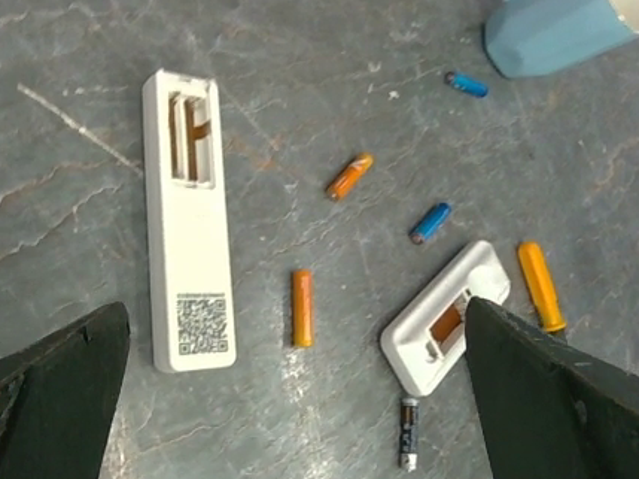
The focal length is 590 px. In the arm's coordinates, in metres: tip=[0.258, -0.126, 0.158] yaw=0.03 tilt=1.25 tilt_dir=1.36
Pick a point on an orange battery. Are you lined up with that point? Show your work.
Orange battery: pixel (344, 182)
Spot straight below the gripper: (107, 363)
Offset right in the image ≈ 0.135 m
Offset up in the image ≈ 0.116 m
Image right, in the arm's axes = (cos(yaw), sin(yaw)) = (cos(0.03), sin(0.03)) = (1.000, 0.030)
Image up, in the arm's axes = (-sin(yaw), cos(yaw)) = (-0.030, 1.000)
Move = offset right * image right + offset up * image up = 0.135 * (1.000, 0.030) + 0.116 * (-0.030, 1.000) = (0.132, 0.120) m
New position = tip + move = (0.258, -0.126) + (0.132, 0.120) = (0.390, -0.006) m
Length of the move = sqrt(0.132^2 + 0.120^2) = 0.178 m
Lined up (within 0.02 m)? 0.178 >= 0.02, so no
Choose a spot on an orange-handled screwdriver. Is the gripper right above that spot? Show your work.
Orange-handled screwdriver: pixel (533, 261)
Spot straight below the gripper: (107, 363)
Offset right in the image ≈ 0.328 m
Offset up in the image ≈ 0.093 m
Image right, in the arm's axes = (cos(yaw), sin(yaw)) = (cos(0.03), sin(0.03)) = (1.000, 0.030)
Image up, in the arm's axes = (-sin(yaw), cos(yaw)) = (-0.030, 1.000)
Move = offset right * image right + offset up * image up = 0.328 * (1.000, 0.030) + 0.093 * (-0.030, 1.000) = (0.325, 0.103) m
New position = tip + move = (0.258, -0.126) + (0.325, 0.103) = (0.583, -0.023) m
Length of the move = sqrt(0.325^2 + 0.103^2) = 0.341 m
Lined up (within 0.02 m)? 0.341 >= 0.02, so no
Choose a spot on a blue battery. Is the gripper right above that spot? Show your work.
Blue battery: pixel (434, 220)
Spot straight below the gripper: (107, 363)
Offset right in the image ≈ 0.216 m
Offset up in the image ≈ 0.108 m
Image right, in the arm's axes = (cos(yaw), sin(yaw)) = (cos(0.03), sin(0.03)) = (1.000, 0.030)
Image up, in the arm's axes = (-sin(yaw), cos(yaw)) = (-0.030, 1.000)
Move = offset right * image right + offset up * image up = 0.216 * (1.000, 0.030) + 0.108 * (-0.030, 1.000) = (0.213, 0.114) m
New position = tip + move = (0.258, -0.126) + (0.213, 0.114) = (0.471, -0.012) m
Length of the move = sqrt(0.213^2 + 0.114^2) = 0.242 m
Lined up (within 0.02 m)? 0.242 >= 0.02, so no
